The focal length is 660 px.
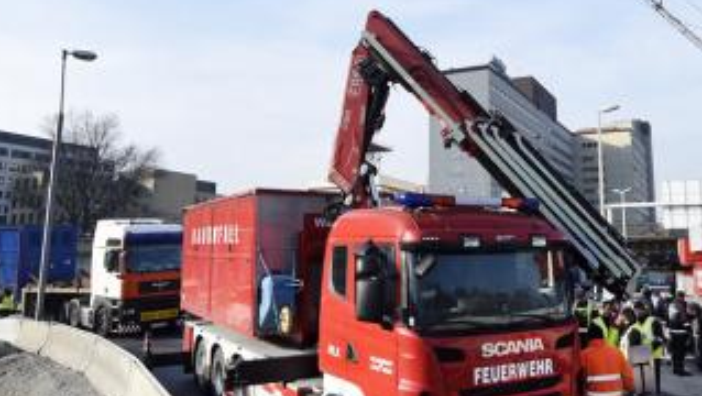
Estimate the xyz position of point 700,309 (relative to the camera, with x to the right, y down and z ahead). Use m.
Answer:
(8.01, 2.56, 14.78)

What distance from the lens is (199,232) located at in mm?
11841

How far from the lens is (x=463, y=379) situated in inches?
218

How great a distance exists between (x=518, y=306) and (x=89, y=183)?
62315 millimetres

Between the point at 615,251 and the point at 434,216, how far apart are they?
3.62 metres

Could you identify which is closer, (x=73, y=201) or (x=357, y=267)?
(x=357, y=267)

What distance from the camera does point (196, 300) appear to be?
11.9 meters

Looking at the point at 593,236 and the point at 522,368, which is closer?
the point at 522,368

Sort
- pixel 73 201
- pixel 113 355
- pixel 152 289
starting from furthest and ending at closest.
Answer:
pixel 73 201
pixel 152 289
pixel 113 355

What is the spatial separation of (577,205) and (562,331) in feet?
10.1

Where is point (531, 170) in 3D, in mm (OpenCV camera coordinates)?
(2468, -363, 8941)

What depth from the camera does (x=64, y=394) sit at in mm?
12395

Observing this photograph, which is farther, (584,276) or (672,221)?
(672,221)

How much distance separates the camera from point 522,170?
896 cm

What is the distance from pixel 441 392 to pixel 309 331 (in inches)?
123

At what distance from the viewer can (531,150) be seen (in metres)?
9.11

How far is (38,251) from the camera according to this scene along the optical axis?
24.1 meters

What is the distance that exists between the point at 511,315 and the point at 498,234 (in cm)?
78

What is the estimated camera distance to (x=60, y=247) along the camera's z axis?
24348 millimetres

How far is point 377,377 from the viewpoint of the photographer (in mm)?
5880

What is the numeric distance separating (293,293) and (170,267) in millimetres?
11518

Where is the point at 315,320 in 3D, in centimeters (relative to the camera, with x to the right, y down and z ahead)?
(-44, 157, 832)

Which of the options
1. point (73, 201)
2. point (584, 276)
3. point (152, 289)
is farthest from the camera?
point (73, 201)
